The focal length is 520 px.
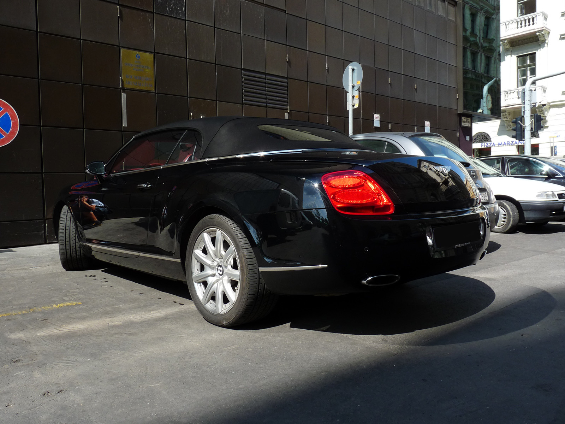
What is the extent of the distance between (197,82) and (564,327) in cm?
848

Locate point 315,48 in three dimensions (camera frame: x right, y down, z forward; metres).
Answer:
(0.81, -4.06, 12.91)

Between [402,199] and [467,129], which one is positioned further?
[467,129]

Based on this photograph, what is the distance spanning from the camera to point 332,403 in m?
2.18

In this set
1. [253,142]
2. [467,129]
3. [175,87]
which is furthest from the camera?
[467,129]

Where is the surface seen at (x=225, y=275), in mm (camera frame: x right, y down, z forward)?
(-353, 390, 3207)

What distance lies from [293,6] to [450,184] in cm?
1022

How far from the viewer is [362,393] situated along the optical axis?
227 centimetres

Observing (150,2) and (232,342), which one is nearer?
(232,342)

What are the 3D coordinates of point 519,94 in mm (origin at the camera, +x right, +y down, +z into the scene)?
(14705, -7270, 32188)

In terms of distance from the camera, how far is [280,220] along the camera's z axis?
9.48ft

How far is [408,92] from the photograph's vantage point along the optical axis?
16.3 meters

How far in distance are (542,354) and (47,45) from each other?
8075mm

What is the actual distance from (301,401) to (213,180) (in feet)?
5.13

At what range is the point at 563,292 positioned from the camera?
4.11 meters

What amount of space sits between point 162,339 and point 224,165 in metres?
1.15

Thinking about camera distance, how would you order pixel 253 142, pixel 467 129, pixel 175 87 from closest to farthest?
pixel 253 142
pixel 175 87
pixel 467 129

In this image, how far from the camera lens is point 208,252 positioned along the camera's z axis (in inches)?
129

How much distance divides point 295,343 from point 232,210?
858mm

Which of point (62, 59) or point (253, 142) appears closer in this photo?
point (253, 142)

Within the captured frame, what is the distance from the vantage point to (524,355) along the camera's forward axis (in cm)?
271

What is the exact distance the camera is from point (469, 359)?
8.71 ft

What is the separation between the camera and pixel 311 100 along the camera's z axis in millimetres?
12742
